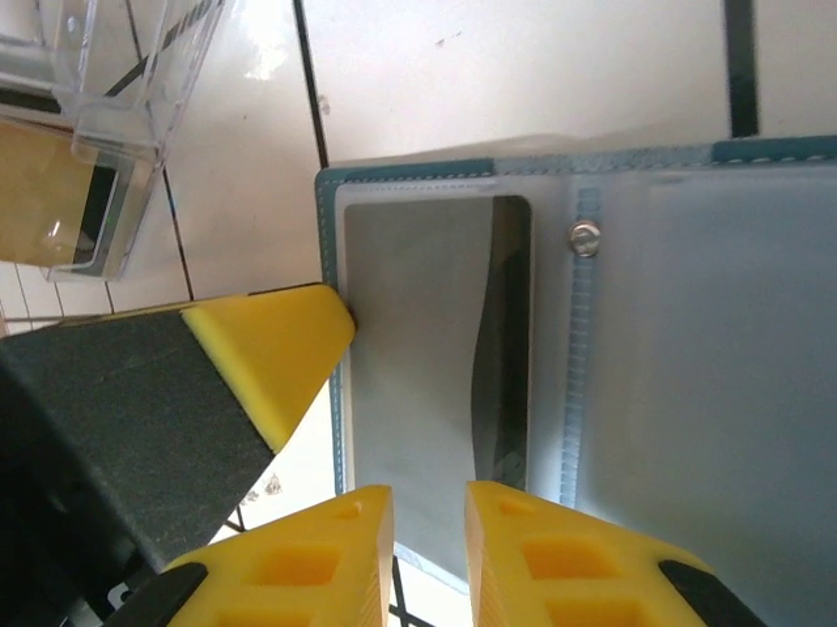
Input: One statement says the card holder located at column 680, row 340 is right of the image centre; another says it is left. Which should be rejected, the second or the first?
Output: The second
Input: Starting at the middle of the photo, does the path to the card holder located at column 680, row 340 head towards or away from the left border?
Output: Away from
